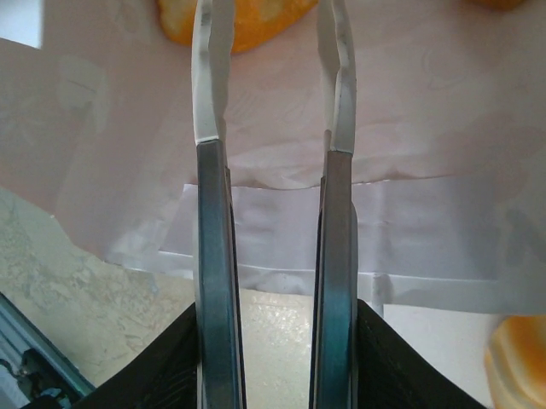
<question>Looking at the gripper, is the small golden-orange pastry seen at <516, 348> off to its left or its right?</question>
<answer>right</answer>
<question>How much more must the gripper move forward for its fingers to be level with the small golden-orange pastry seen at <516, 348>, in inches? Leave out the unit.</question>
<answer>2.3</answer>
